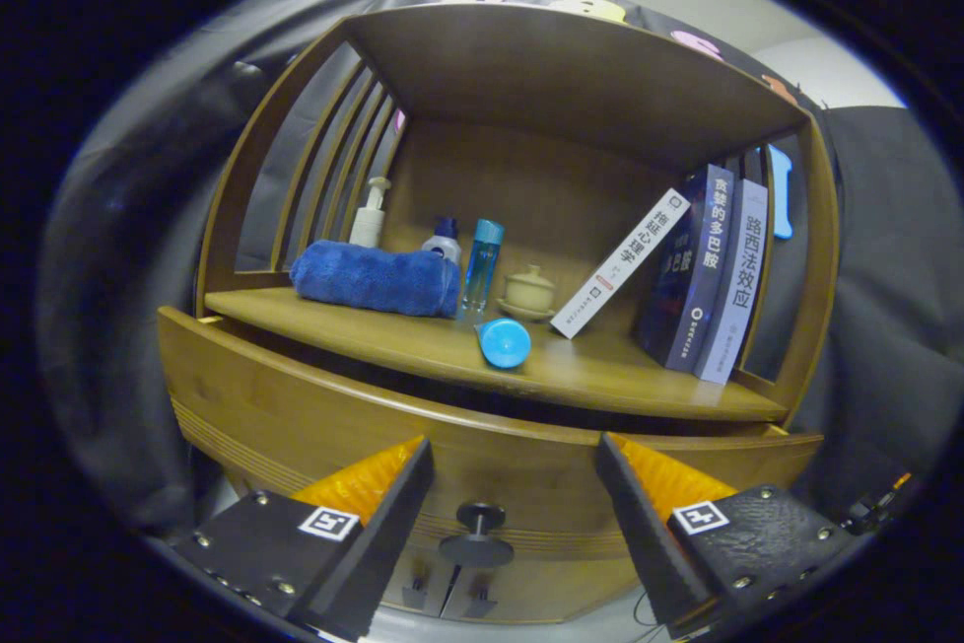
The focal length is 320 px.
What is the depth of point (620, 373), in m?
0.257
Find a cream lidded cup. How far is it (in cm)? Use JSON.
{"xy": [529, 290], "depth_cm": 41.6}
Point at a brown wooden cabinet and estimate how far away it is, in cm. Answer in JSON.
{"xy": [292, 416], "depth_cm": 13.6}
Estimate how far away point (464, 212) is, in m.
0.498
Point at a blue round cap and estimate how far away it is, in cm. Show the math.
Position in the image: (504, 343)
Endpoints: (482, 352), (529, 336)
Size in the image = √((529 − 482)² + (352 − 336)²) = 50 px
Physical size ≈ 3.1 cm
Distance = focal length × physical size / size in the image = 320 × 3.1 / 50 = 19.8 cm
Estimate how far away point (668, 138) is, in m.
0.378
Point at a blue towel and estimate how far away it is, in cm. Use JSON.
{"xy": [374, 279], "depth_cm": 27.1}
